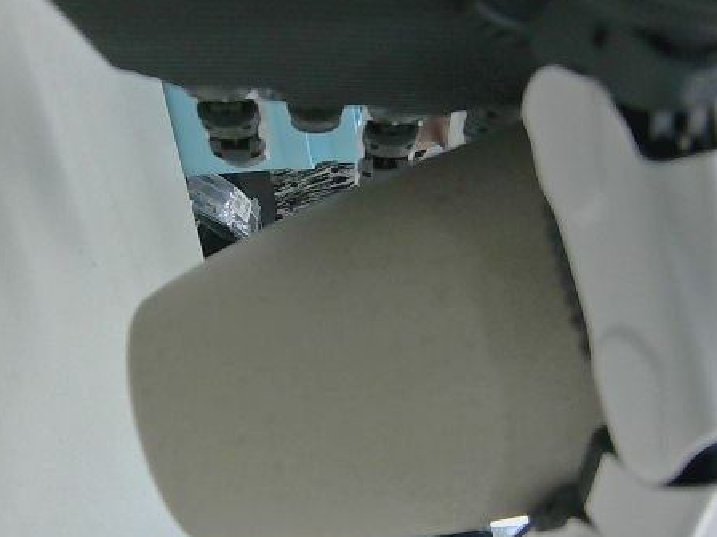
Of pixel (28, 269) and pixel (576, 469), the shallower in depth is pixel (576, 469).
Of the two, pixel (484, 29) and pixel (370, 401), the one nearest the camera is pixel (484, 29).
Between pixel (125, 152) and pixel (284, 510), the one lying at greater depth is pixel (125, 152).
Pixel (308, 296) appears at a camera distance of 114 mm.
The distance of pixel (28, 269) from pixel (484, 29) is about 239 mm.
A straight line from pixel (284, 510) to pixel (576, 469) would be 46 mm long.
